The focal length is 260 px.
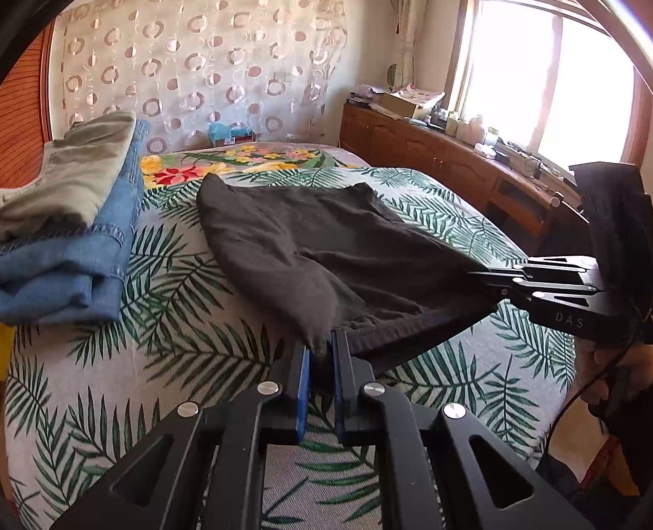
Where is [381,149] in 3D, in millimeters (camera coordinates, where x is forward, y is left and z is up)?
(1731, -398, 832)

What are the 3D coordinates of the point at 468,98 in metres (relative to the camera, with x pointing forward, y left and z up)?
(1.430, -1.048, 1.242)

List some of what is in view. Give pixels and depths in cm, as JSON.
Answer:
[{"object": "dark pants", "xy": [312, 245], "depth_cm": 22.4}, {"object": "bed", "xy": [202, 372], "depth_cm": 14.1}]

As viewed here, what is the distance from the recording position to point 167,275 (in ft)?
0.636

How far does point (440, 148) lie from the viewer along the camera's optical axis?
1328 mm

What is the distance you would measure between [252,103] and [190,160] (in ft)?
3.069

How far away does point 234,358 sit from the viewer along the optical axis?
15.3 centimetres

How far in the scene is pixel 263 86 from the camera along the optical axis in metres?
1.563

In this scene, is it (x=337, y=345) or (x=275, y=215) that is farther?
(x=275, y=215)

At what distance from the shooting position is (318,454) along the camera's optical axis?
4.58 inches

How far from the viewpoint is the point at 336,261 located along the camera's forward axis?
0.210 m

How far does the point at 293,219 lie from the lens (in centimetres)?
25.5

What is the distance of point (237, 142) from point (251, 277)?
5.707 ft

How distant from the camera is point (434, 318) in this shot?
160mm

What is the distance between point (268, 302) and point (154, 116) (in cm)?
195.0

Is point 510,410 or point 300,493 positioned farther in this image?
point 510,410

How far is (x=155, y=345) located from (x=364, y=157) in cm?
201.5

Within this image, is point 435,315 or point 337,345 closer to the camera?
point 337,345
